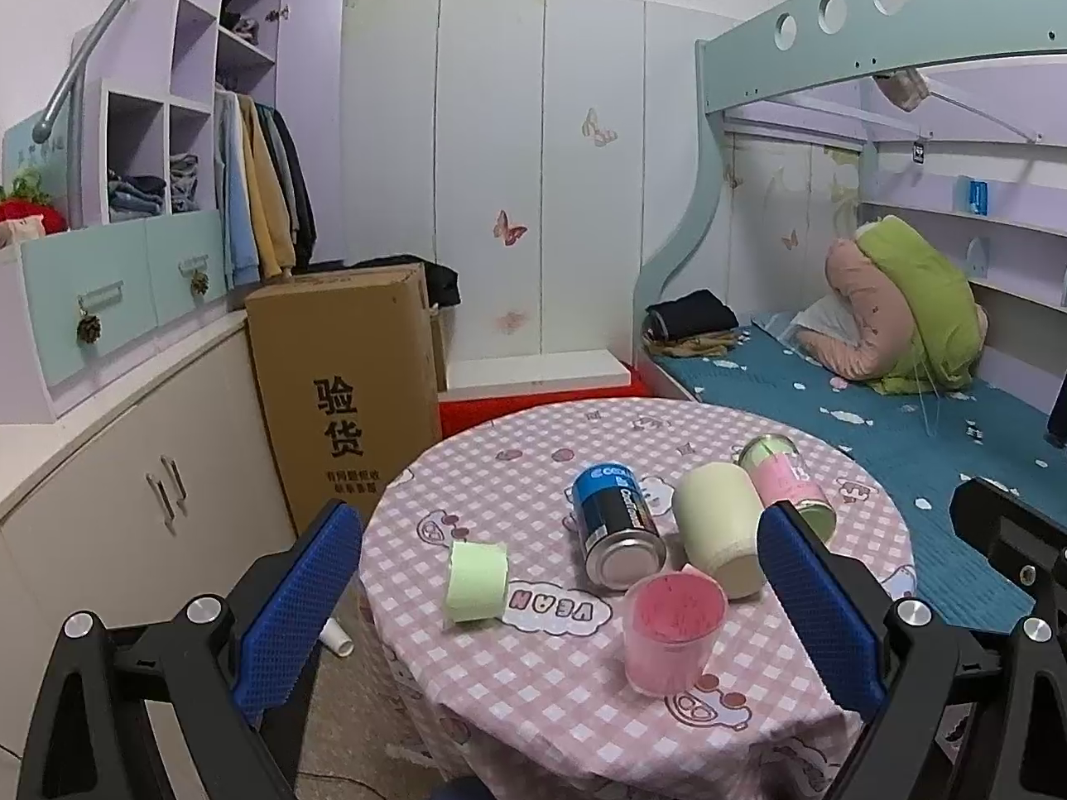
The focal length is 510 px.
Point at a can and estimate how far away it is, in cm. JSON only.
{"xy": [625, 548], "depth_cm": 36.5}
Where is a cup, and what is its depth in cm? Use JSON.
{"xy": [671, 611], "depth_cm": 28.2}
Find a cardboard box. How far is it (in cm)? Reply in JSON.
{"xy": [340, 347], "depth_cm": 113.8}
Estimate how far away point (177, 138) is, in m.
0.985
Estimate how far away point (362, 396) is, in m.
1.191
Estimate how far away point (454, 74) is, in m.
1.609
